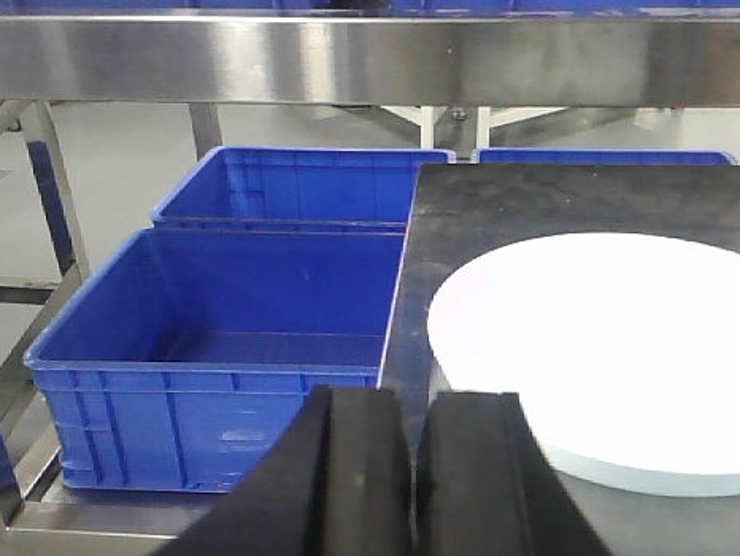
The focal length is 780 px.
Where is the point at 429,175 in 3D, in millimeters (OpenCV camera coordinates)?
(43, -75, 570)

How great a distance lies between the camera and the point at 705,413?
32.0 centimetres

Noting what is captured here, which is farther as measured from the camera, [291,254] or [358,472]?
[291,254]

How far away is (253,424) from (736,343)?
0.551 meters

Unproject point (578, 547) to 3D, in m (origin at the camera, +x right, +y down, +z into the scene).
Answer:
(0.021, 0.028, 0.081)

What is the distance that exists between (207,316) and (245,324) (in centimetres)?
5.6

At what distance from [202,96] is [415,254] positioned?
220 millimetres

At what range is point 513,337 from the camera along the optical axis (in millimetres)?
372

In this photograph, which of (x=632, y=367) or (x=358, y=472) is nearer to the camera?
(x=358, y=472)

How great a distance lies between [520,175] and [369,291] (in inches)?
21.86

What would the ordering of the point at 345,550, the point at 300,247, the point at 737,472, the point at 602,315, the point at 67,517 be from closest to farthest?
the point at 345,550 < the point at 737,472 < the point at 602,315 < the point at 67,517 < the point at 300,247

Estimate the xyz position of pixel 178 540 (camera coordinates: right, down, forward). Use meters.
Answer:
(-0.018, 0.025, 0.077)

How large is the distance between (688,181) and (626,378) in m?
0.247

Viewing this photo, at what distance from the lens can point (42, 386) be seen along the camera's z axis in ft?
2.684

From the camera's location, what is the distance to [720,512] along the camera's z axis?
27.7 cm

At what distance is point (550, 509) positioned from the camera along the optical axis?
0.087 metres

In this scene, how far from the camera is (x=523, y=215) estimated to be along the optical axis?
50.0 centimetres

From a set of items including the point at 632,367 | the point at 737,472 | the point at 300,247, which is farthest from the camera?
the point at 300,247

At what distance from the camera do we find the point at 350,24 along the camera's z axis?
53.5 centimetres

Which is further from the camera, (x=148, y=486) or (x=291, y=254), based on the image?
(x=291, y=254)

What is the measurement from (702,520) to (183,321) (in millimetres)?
962

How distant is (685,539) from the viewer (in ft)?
0.872

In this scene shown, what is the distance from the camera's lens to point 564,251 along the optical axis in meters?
0.415
